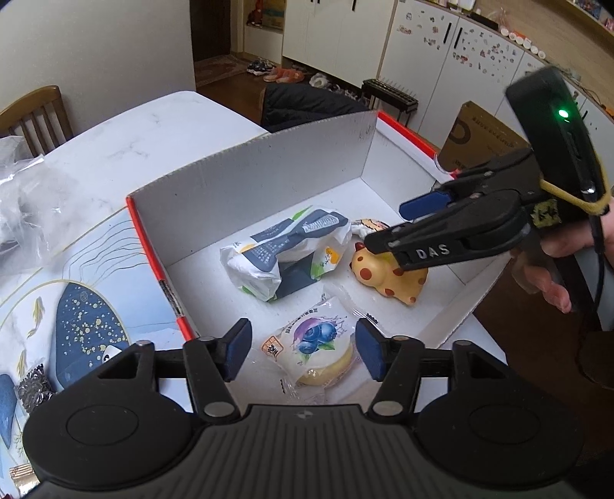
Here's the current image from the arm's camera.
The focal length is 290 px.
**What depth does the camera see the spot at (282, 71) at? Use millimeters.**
2140 millimeters

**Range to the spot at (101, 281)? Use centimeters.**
26.2 centimeters

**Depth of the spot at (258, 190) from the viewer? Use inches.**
11.2 inches

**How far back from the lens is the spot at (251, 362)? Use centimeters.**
23.7 centimeters

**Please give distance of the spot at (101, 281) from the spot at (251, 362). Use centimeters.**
19.3 centimeters

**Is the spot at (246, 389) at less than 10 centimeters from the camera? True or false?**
false

